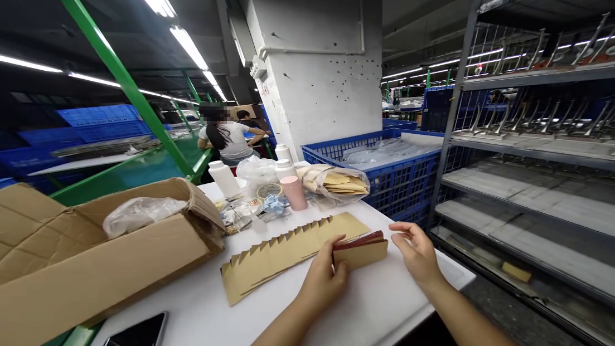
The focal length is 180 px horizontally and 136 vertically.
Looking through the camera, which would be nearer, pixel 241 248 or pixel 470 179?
pixel 241 248

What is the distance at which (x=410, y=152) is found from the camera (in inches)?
36.43

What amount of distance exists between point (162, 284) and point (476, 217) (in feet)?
3.91

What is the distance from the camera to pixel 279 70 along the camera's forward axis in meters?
0.91

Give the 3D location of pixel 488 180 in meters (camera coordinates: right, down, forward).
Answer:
(0.806, 0.049, 0.689)

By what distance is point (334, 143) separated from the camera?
1237 millimetres

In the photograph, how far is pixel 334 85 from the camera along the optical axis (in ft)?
3.40

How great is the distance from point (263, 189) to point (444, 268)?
589mm

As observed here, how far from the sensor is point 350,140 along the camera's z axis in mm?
1287

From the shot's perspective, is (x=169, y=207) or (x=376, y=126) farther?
(x=376, y=126)

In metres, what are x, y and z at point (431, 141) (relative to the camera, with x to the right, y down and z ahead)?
(0.775, -0.266, 1.000)

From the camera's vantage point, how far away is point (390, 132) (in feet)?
4.48

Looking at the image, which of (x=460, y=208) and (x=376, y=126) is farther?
(x=376, y=126)

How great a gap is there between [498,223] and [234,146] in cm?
198.0

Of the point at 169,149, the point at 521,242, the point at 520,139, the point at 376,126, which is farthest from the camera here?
the point at 376,126

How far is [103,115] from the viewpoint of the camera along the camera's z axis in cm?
248.9

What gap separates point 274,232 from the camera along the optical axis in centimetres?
52.5

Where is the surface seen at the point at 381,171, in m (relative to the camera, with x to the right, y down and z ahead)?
(0.291, -0.009, 0.665)

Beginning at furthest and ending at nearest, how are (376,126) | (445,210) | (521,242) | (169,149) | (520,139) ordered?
(376,126)
(169,149)
(445,210)
(521,242)
(520,139)

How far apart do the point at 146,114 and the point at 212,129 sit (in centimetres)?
78.9

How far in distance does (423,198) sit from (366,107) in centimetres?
86.7

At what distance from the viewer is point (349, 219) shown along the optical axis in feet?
1.65

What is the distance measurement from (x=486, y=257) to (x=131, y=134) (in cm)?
373.5
